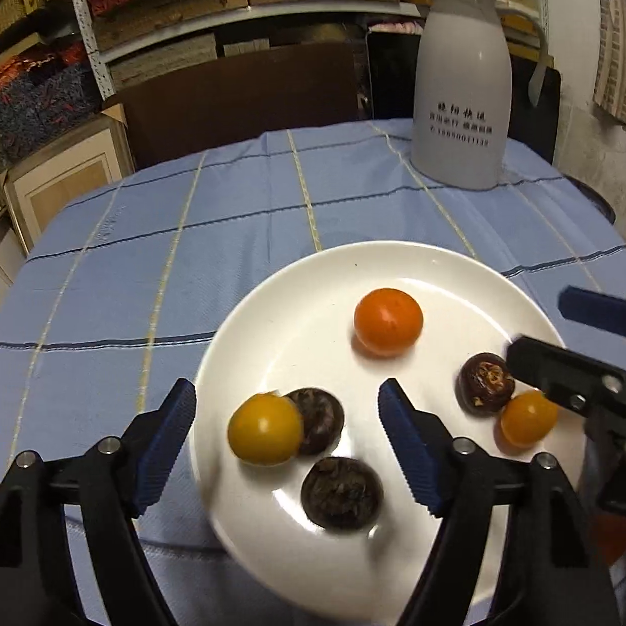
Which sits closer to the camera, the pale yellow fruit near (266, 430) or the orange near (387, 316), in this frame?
Looks like the pale yellow fruit.

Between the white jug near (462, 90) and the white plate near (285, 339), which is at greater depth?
I think the white jug.

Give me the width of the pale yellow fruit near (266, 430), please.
Something like 3.6 cm.

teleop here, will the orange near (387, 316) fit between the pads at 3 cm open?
no

